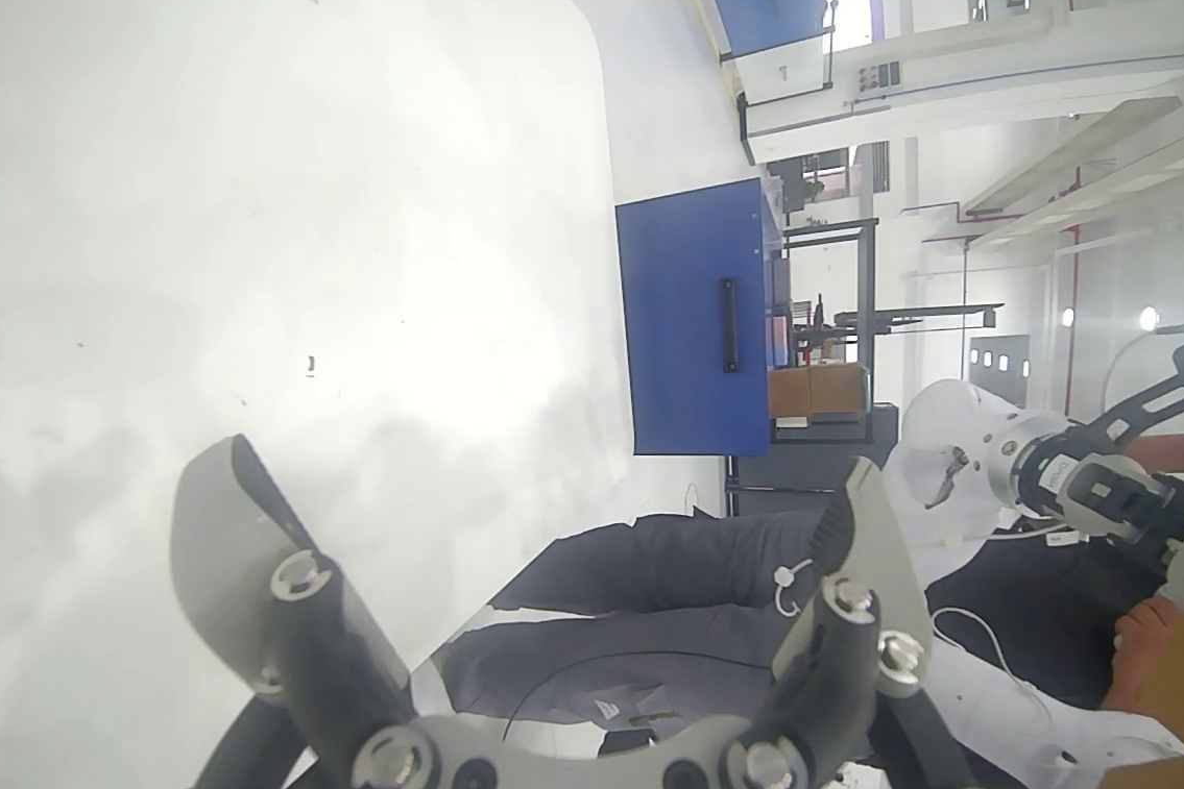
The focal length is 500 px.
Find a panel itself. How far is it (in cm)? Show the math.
Pixel: (692, 243)
Opposite edges: (688, 192), (699, 454)
Size in the image = sqrt((699 - 688)**2 + (454 - 192)**2) = 262 px
Real size ~ 38.6 cm
Distance = focal length * real size / size in the image = 500 * 38.6 / 262 = 73.7 cm
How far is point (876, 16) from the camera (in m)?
4.710
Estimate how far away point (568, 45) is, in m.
0.562
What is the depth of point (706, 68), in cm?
440.0
